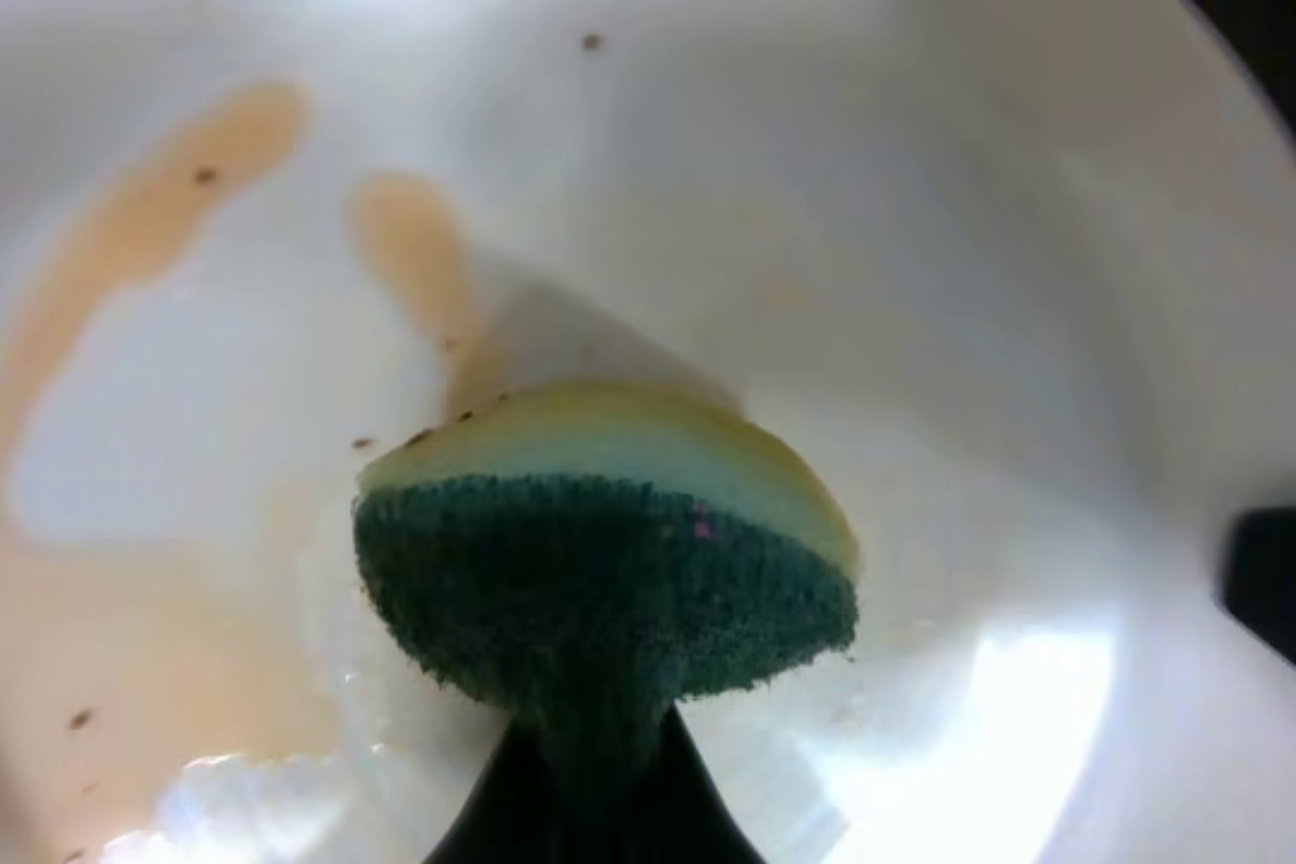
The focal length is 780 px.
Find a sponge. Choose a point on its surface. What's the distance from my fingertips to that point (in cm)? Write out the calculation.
Where the fingertips would meet: pixel (595, 710), depth ≈ 9.5 cm
Sponge: pixel (608, 543), depth ≈ 8.2 cm
Ahead = object depth - fingertip depth = 8.2 - 9.5 = -1.3 cm
Right of the fingertips ≈ 0.2 cm
Down from the fingertips ≈ -2.2 cm
Total distance = √(ahead² + right² + down²) = √((-1.3)² + 0.2² + (-2.2)²) = 2.6 cm
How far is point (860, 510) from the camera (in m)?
0.105
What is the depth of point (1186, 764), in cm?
11.4
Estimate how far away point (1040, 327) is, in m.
0.104
